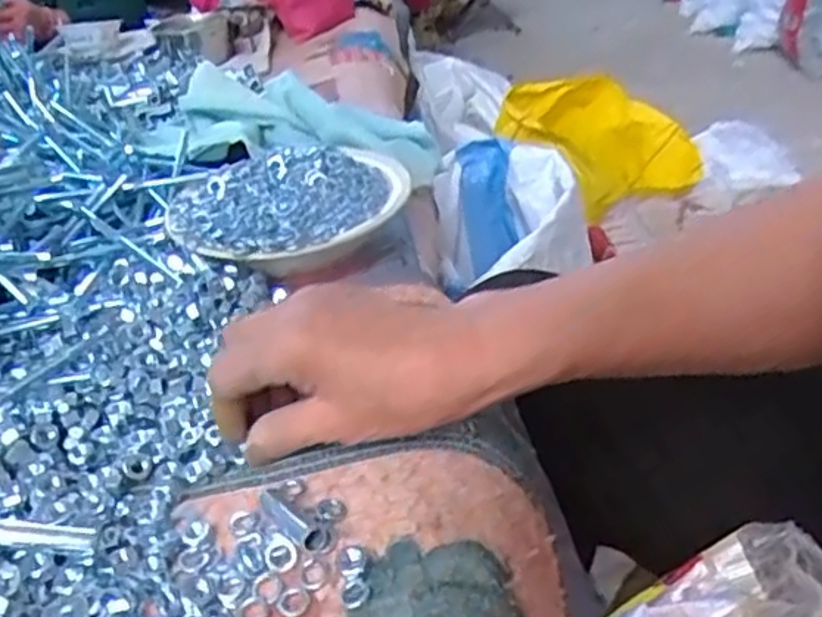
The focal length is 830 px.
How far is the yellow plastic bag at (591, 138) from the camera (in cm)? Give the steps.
Endpoints: (494, 128), (702, 174)
Physical span ≈ 30.8 cm
Span in the image = √((702 − 494)² + (174 − 128)²) = 213 px
Depth = focal length × physical span ÷ span in the image = 830 × 30.8 ÷ 213 = 120.0 cm
